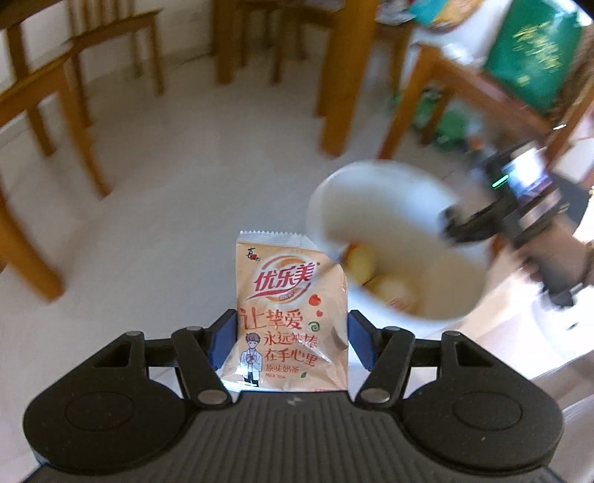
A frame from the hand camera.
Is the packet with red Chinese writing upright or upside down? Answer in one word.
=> Upright
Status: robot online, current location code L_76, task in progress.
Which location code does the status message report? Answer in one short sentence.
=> The reported location code is L_76.
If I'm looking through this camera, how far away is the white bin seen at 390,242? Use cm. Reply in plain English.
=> I'd say 42.4 centimeters.
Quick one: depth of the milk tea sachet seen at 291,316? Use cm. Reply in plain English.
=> The milk tea sachet seen at 291,316 sits about 12.6 centimeters away.
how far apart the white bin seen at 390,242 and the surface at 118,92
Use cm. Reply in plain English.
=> Close to 137.8 centimeters.
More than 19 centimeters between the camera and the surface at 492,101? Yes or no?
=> yes
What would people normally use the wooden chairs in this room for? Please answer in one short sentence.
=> They are normally used for sitting on.
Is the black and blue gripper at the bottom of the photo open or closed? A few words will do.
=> Closed on a packet.
